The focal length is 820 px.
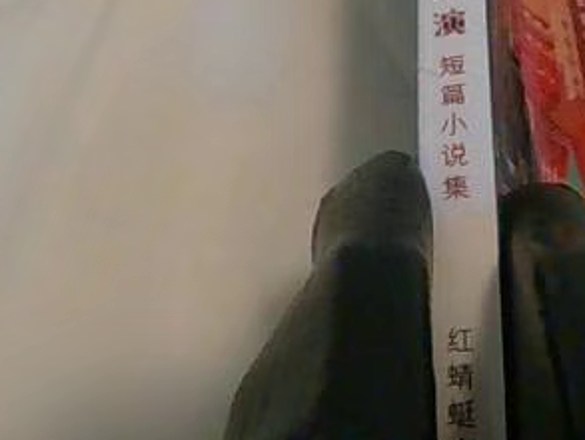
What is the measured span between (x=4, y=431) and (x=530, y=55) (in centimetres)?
10.4

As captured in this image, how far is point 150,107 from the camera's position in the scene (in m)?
0.150

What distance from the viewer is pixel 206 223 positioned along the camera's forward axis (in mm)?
144

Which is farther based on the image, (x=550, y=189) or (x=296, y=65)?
(x=296, y=65)

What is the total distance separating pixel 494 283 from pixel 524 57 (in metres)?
0.068

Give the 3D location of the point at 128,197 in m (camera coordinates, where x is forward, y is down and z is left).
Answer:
(0.144, -0.004, 0.028)

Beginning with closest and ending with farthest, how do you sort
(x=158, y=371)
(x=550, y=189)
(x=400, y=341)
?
(x=400, y=341) < (x=550, y=189) < (x=158, y=371)

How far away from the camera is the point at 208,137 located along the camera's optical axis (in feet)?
0.490

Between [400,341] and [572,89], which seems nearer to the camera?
[400,341]

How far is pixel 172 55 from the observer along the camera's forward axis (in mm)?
153

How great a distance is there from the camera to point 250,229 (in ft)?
0.471

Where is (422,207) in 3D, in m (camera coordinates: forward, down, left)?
(0.088, -0.001, -0.014)

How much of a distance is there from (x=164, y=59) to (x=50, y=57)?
20 mm

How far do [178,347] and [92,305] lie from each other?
1.5 cm

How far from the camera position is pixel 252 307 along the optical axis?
0.451 ft

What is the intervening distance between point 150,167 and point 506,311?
0.269ft

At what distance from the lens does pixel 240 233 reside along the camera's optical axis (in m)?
0.143

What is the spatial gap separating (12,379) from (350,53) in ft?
0.264

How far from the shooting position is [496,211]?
0.088 meters

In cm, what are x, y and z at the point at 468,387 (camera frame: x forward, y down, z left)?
(8.2, 1.7, -1.8)

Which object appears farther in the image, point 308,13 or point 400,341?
point 308,13

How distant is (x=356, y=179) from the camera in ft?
0.319

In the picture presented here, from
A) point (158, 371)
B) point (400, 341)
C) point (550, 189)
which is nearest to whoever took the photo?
point (400, 341)
